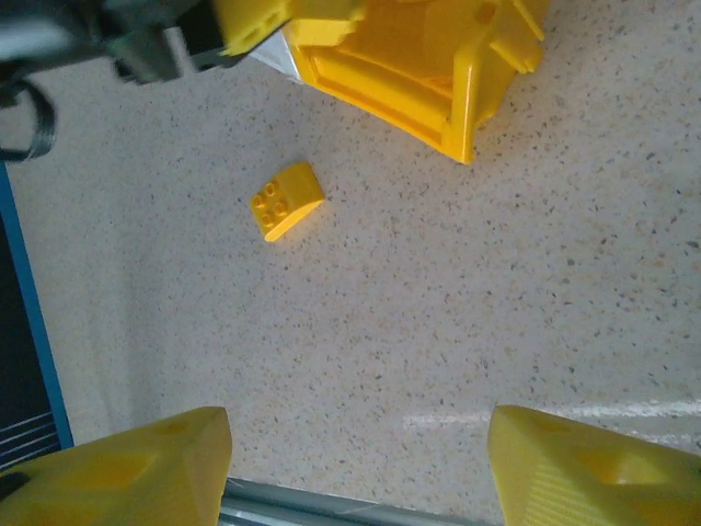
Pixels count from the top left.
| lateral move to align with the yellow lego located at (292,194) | 4.4 centimetres to the left |
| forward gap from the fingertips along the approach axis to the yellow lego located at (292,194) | 22.4 centimetres |
